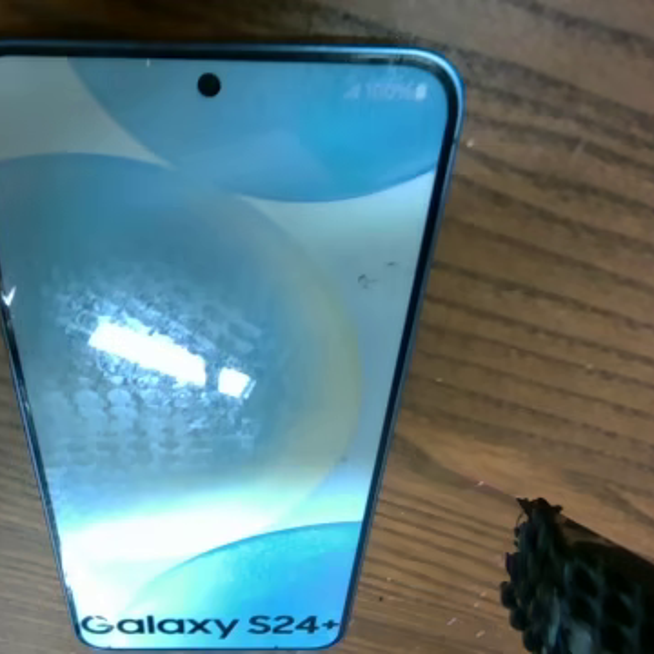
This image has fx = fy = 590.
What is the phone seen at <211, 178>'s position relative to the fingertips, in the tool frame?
0.4 centimeters to the left, 5.2 centimeters up, 2.3 centimeters forward.
